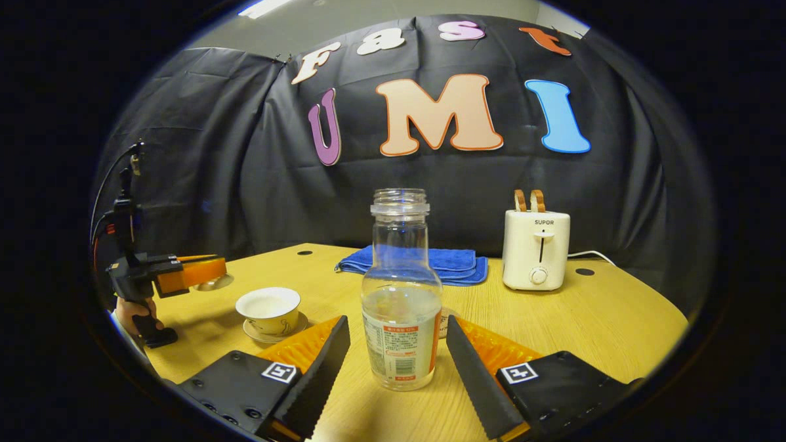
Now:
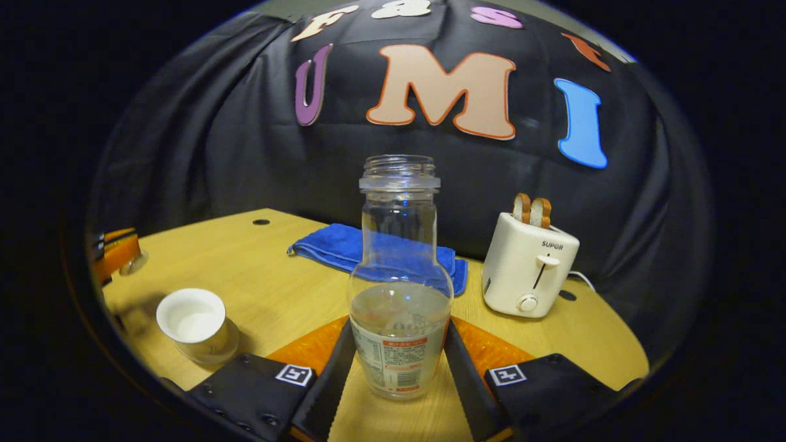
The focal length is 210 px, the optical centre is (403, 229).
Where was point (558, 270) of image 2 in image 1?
[556, 241]
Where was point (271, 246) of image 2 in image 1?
[318, 267]
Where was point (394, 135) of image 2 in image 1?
[406, 163]
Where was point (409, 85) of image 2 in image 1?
[408, 117]
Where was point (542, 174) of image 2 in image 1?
[535, 170]
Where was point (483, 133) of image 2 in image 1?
[477, 147]
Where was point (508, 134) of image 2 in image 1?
[498, 143]
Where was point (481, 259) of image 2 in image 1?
[500, 253]
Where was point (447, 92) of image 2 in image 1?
[439, 118]
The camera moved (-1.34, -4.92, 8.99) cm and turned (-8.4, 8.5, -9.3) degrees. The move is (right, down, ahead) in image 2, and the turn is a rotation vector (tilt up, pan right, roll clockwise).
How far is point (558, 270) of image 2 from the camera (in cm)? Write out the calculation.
Match in image 1: (556, 241)
Lens distortion: too large to triangulate
Estimated depth ≈ 24.4 cm
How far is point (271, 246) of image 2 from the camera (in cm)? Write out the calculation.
Match in image 1: (318, 267)
Lens distortion: too large to triangulate
Estimated depth ≈ 42.3 cm
